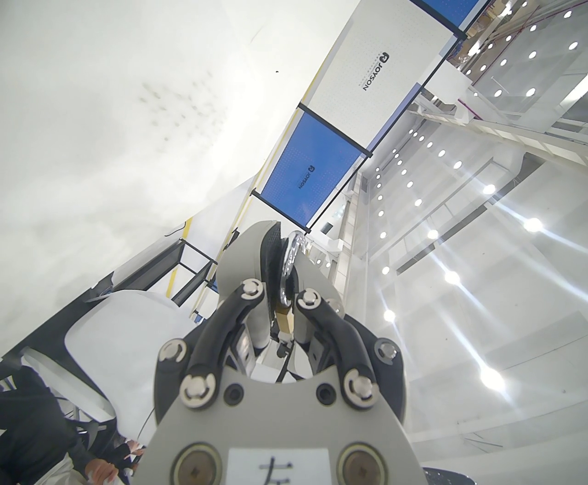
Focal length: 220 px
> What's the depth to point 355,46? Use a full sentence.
In this image, the depth of point 355,46 is roughly 2.34 meters.
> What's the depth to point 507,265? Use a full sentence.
In this image, the depth of point 507,265 is roughly 6.36 meters.
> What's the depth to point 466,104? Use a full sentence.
In this image, the depth of point 466,104 is roughly 7.76 meters.
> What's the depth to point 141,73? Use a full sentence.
In this image, the depth of point 141,73 is roughly 0.14 meters.
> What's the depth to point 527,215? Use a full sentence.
In this image, the depth of point 527,215 is roughly 6.33 meters.
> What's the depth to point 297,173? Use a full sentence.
In this image, the depth of point 297,173 is roughly 3.51 meters.
